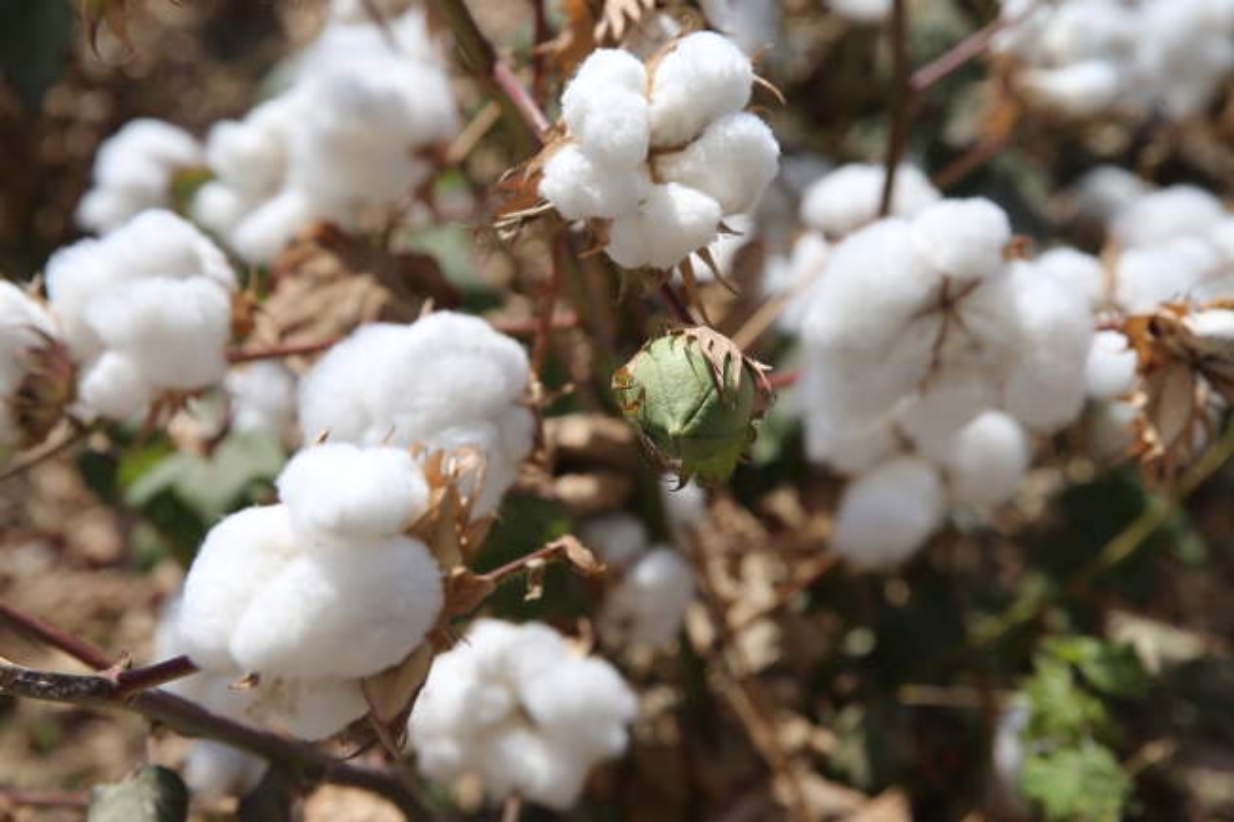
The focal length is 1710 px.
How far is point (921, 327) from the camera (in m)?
0.422
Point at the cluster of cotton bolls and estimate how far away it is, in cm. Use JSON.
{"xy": [934, 371], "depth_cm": 42.8}
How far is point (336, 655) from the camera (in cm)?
34.2
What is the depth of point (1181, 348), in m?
0.404
